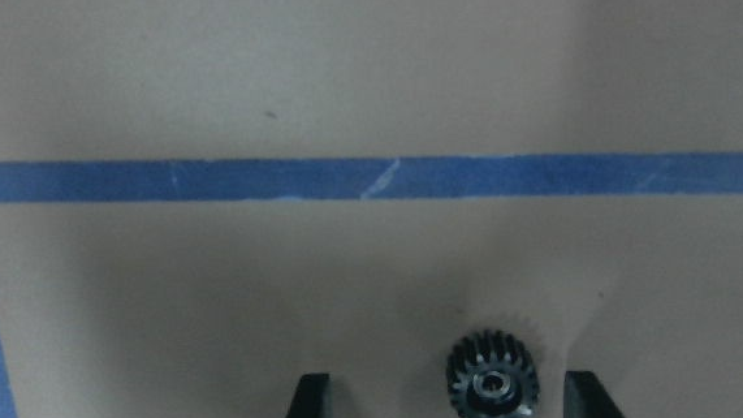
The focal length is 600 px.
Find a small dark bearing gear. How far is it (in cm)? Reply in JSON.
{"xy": [492, 375], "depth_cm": 14.7}
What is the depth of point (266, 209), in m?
0.142
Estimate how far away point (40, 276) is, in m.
0.147
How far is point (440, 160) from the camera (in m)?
0.138
